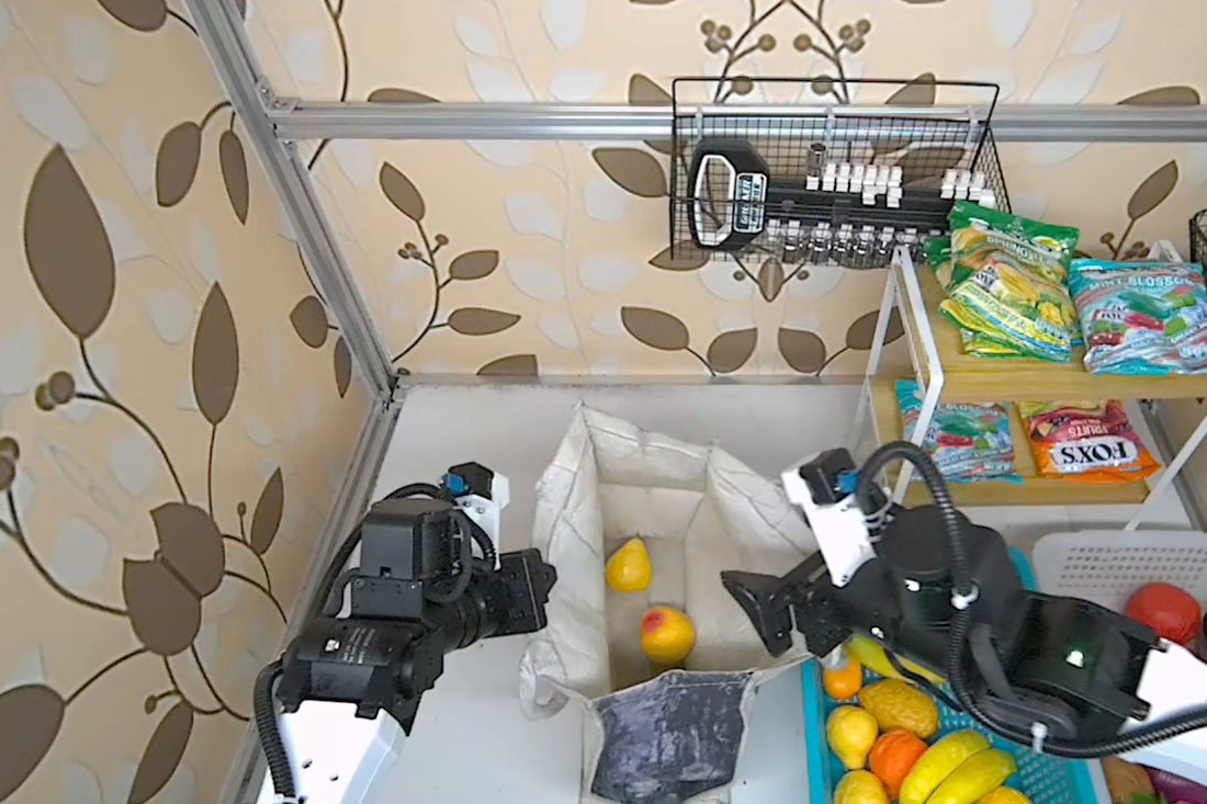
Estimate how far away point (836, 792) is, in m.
0.817
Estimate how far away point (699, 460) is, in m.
0.816
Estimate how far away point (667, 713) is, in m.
0.709
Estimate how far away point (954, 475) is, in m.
0.889
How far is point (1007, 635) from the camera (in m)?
0.507
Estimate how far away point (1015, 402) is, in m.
0.964
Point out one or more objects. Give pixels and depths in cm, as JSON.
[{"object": "yellow banana bunch front", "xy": [952, 773], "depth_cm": 78.8}, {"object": "orange persimmon", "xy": [894, 754], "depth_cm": 81.4}, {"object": "orange Fox's candy bag", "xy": [1080, 443], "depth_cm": 91.2}]
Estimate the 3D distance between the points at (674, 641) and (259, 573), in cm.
51.0
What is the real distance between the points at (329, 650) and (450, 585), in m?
0.125
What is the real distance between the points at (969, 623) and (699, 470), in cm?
39.7
